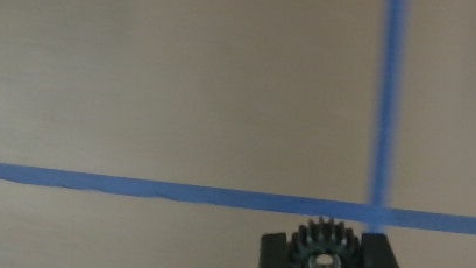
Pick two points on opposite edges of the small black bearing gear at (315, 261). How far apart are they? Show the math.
Real size ≈ 1.8 cm
Edge pixels: (290, 261), (360, 261)
Apparent size = 360 − 290 = 70 px
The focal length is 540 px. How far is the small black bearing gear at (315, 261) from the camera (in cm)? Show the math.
Depth = focal length × real size / apparent size = 540 × 1.8 / 70 = 13.9 cm
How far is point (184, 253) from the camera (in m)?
0.299
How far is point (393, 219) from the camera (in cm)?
29.3
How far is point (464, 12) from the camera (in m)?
0.274
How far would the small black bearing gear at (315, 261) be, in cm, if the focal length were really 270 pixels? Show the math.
Depth = focal length × real size / apparent size = 270 × 1.8 / 70 = 6.9 cm
